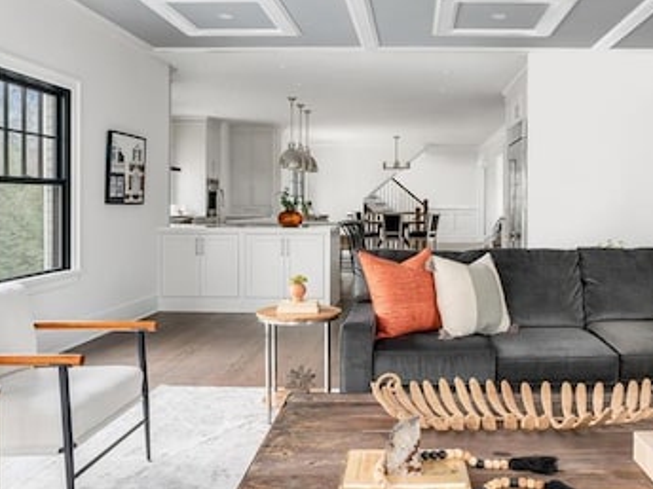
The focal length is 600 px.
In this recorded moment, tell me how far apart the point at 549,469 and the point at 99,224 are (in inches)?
185

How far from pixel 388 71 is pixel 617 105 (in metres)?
2.48

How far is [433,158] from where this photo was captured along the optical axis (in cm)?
1451

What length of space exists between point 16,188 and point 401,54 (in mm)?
3444

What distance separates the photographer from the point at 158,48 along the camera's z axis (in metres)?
5.85

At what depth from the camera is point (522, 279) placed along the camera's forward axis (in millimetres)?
3397

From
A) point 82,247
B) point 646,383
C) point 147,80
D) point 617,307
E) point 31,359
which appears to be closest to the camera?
point 646,383

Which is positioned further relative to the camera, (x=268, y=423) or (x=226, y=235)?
(x=226, y=235)

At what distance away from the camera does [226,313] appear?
651 centimetres

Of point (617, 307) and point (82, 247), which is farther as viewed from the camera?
point (82, 247)

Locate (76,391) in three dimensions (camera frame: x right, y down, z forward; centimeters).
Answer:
(-89, 53, 236)

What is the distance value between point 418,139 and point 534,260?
996 centimetres

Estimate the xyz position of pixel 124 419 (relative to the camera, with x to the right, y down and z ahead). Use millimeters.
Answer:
(-1011, 891, 3288)

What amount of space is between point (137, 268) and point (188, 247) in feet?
1.99

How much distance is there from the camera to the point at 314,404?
2.04 m

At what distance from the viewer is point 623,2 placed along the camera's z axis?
13.1 feet

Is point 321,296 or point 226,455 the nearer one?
point 226,455

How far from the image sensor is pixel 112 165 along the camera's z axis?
18.0 ft

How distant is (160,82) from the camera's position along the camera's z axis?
21.1 feet

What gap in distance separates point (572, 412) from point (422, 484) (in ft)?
2.44

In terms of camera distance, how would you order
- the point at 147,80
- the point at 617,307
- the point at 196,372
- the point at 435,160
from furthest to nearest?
the point at 435,160, the point at 147,80, the point at 196,372, the point at 617,307

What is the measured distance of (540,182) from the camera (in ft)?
18.3

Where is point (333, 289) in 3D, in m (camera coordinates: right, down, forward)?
(0.10, 0.49, 6.85)
